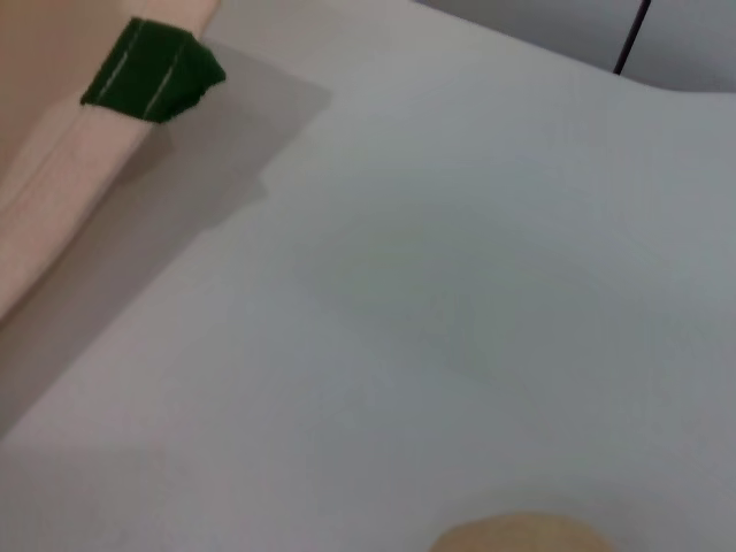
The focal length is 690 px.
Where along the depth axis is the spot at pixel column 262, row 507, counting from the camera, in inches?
Roughly 9.0 inches.
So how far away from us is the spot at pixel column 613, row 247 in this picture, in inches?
It's roughly 12.1 inches from the lens.
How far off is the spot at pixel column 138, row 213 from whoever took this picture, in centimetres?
I'd say 30.1 centimetres.
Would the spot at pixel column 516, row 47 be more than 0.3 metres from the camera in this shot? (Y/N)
Y.
